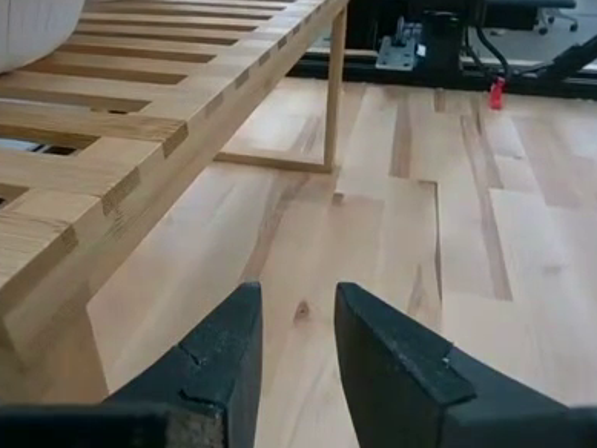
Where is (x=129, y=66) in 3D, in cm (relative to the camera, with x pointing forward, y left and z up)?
(17.2, 6.1, 5.6)

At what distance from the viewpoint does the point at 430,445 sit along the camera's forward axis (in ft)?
0.209

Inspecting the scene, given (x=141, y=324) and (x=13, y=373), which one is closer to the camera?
(x=13, y=373)

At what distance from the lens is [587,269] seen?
1.193ft

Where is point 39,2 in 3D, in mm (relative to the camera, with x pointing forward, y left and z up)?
(148, 82, 70)

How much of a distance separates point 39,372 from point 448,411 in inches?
2.80

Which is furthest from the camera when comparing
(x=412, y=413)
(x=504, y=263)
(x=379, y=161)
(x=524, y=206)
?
(x=379, y=161)

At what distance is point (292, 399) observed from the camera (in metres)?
0.249

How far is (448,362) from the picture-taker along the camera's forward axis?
0.071 m

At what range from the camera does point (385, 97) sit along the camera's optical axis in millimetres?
662

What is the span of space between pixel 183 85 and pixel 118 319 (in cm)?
18.6

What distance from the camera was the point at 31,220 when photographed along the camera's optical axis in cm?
8.8

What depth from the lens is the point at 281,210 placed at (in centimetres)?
40.9

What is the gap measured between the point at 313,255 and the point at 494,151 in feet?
0.897

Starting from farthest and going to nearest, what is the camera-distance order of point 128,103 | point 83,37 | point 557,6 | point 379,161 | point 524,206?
point 557,6, point 379,161, point 524,206, point 83,37, point 128,103

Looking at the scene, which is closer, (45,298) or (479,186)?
(45,298)

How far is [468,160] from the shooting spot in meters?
0.508

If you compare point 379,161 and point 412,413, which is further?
point 379,161

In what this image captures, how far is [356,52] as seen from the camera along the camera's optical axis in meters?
0.782

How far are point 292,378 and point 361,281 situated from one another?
0.322 ft

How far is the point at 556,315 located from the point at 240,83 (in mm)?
254

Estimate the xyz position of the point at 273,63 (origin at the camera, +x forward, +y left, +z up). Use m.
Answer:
(0.203, 0.011, 0.066)

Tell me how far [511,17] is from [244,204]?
33.04 inches
